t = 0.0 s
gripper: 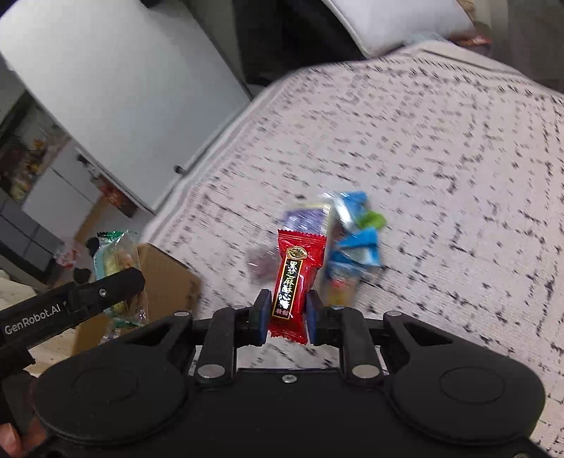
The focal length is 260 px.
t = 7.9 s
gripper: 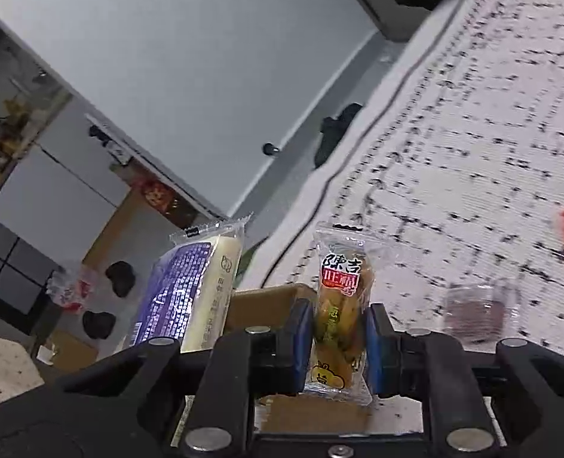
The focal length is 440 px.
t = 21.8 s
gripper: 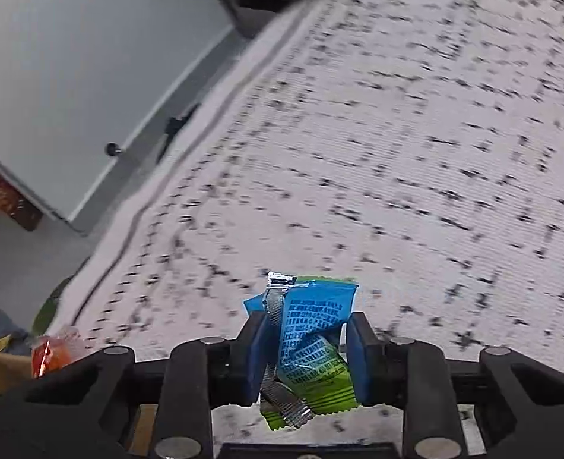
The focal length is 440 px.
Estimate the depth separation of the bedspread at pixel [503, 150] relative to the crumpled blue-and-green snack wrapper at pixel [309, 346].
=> Roughly 126 mm.
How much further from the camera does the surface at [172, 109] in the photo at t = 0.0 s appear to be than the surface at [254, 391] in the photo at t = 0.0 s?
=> Roughly 1135 mm.
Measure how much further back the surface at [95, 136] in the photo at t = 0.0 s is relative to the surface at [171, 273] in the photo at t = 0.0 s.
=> Roughly 663 mm.
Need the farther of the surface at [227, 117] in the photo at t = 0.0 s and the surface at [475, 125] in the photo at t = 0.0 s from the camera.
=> The surface at [227, 117] in the photo at t = 0.0 s.
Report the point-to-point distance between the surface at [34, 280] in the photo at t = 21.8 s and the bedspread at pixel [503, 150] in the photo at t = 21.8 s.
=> Roughly 1499 mm.
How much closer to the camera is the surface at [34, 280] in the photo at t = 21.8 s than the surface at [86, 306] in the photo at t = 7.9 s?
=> 768 mm.
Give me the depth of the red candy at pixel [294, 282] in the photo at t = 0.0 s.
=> Roughly 136 mm.
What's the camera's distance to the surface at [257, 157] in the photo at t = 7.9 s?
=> Roughly 1463 mm.
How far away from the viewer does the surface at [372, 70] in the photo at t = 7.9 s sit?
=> Roughly 1522 mm.
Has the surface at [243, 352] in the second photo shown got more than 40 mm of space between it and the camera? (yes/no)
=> Yes.
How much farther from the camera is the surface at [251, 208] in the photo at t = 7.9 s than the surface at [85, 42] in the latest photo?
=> 333 mm.
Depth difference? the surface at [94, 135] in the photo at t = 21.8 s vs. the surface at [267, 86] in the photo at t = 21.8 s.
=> Roughly 837 mm.
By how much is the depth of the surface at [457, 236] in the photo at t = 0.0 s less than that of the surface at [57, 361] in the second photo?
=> 1439 mm.
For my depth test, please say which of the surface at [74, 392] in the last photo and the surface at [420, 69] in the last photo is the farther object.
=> The surface at [420, 69] in the last photo.
